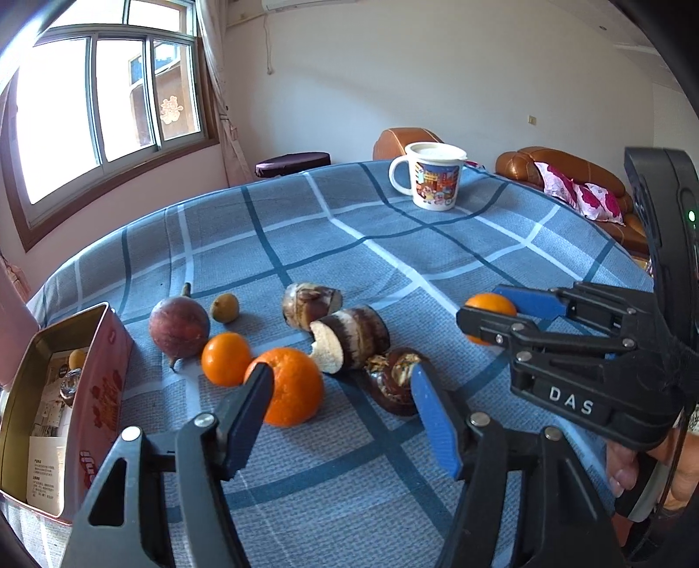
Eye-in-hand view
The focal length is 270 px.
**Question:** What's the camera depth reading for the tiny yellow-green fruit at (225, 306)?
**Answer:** Roughly 210 millimeters.

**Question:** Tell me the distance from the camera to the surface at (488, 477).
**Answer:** 48 millimeters or so.

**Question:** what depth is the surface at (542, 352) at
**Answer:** I'd say 93 millimeters.

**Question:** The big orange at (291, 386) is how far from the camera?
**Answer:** Looks like 130 millimeters.

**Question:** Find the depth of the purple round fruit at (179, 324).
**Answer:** About 162 millimeters from the camera.

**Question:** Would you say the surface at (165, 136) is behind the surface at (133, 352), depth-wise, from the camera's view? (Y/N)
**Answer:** Y

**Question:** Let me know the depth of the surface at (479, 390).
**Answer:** About 151 millimeters.

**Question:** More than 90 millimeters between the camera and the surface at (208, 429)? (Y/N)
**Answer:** N

